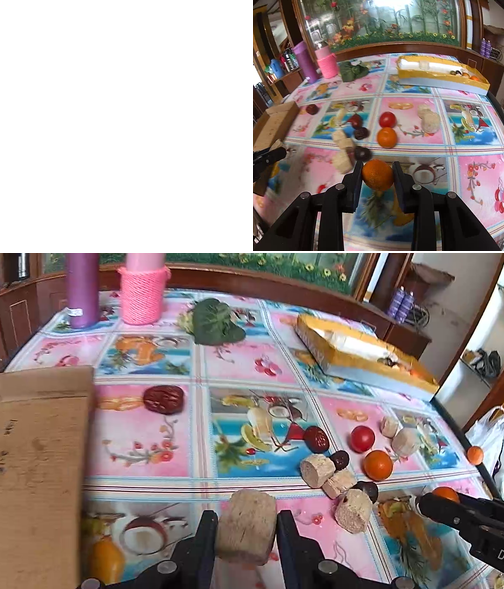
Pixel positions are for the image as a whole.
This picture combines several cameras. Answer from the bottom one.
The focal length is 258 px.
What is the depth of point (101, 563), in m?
0.143
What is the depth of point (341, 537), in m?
0.199
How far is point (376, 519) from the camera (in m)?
0.220
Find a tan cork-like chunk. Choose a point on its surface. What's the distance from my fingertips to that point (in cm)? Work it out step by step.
Where the fingertips would meet: pixel (246, 517), depth ≈ 13.1 cm
Tan cork-like chunk: pixel (246, 532), depth ≈ 10.8 cm
Forward = object depth - fingertip depth = 10.8 - 13.1 = -2.3 cm
Right of the fingertips ≈ 0.0 cm
Down from the fingertips ≈ 0.1 cm
Distance = √(forward² + right² + down²) = √((-2.3)² + 0.0² + 0.1²) = 2.3 cm
